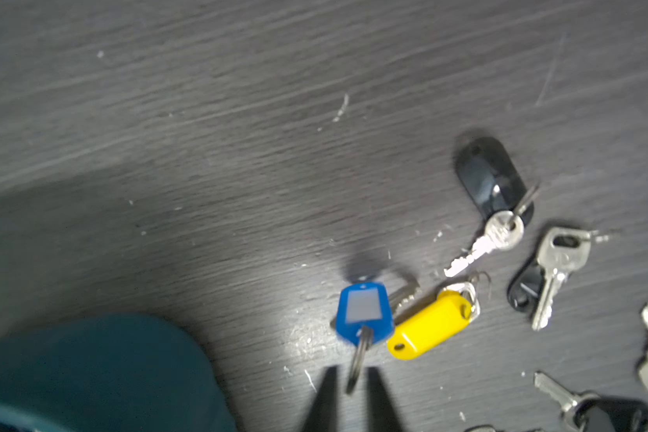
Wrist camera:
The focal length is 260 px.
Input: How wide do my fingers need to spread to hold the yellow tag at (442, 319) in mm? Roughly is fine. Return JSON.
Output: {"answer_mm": 19}
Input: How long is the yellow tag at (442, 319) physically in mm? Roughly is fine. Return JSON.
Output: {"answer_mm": 47}
